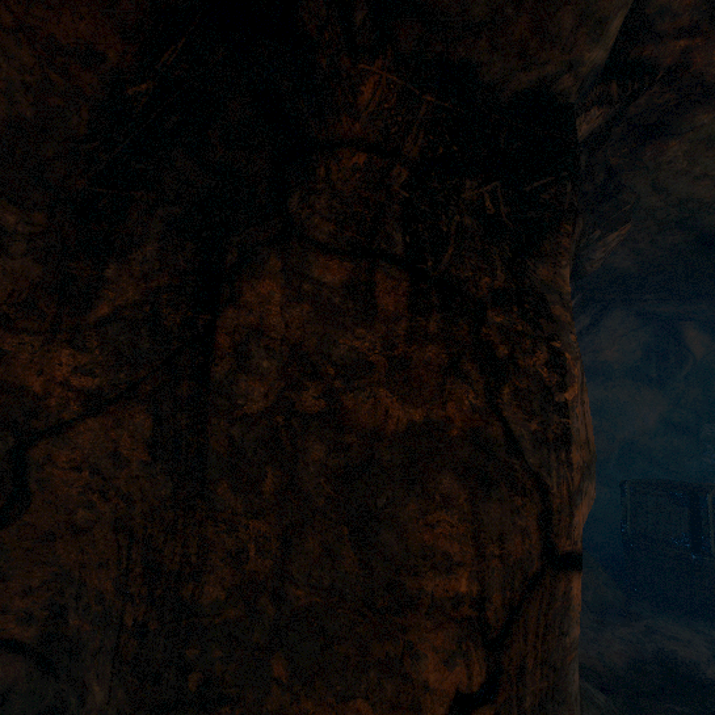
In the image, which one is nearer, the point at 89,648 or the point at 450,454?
the point at 450,454

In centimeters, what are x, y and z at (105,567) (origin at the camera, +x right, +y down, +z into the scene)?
(-159, 132, 269)

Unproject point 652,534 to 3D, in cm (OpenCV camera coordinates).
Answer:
(475, 284, 680)

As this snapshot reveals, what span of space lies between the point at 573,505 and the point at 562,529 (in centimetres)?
17

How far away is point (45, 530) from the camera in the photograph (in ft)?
8.82

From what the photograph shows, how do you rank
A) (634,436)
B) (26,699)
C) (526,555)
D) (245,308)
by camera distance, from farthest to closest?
(634,436)
(26,699)
(245,308)
(526,555)

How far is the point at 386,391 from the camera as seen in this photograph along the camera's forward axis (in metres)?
2.38

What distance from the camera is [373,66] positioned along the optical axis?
2230 mm

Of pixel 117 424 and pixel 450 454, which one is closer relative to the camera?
pixel 450 454

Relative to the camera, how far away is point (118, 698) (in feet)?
8.15

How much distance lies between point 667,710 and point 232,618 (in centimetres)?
417

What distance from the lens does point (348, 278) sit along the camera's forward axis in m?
2.42

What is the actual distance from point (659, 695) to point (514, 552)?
12.3 ft

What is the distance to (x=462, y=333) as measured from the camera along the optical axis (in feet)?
7.80

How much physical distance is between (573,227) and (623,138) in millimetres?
1863

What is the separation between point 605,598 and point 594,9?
273 inches

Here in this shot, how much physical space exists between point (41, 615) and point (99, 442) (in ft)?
3.95

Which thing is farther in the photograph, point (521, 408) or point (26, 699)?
point (26, 699)

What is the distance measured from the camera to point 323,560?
2.28 metres

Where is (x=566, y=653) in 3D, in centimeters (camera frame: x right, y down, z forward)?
(110, 156, 224)

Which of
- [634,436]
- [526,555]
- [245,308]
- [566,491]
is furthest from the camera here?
[634,436]

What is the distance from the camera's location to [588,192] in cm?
415

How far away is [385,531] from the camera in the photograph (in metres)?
2.21
